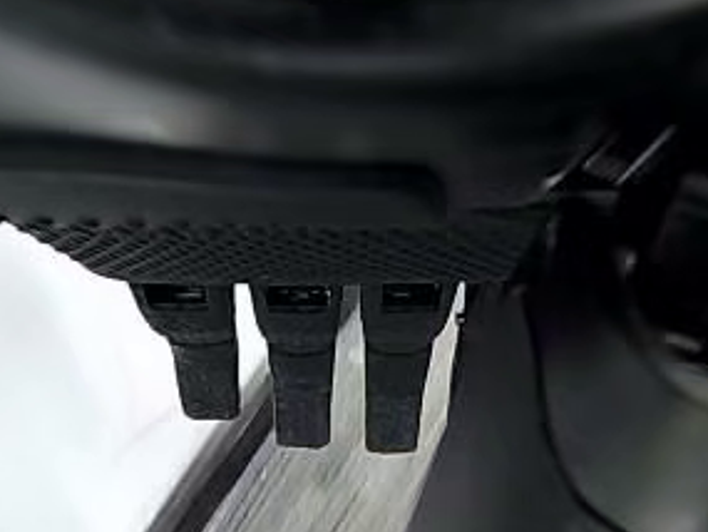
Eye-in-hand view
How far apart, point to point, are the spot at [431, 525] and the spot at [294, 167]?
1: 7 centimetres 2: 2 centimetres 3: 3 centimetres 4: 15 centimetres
3

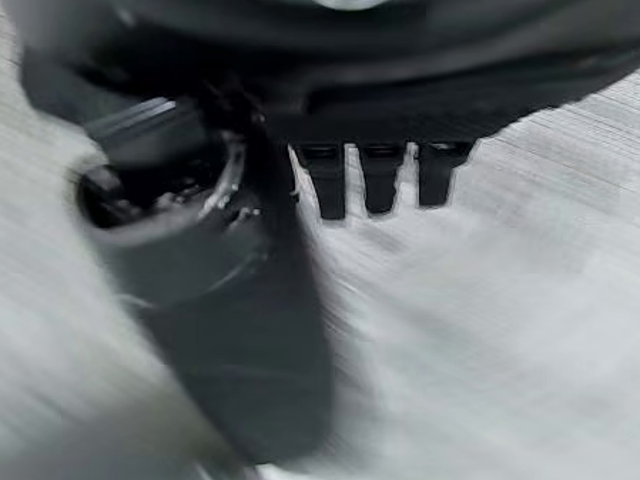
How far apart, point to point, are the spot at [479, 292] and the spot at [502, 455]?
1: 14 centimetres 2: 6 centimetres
2

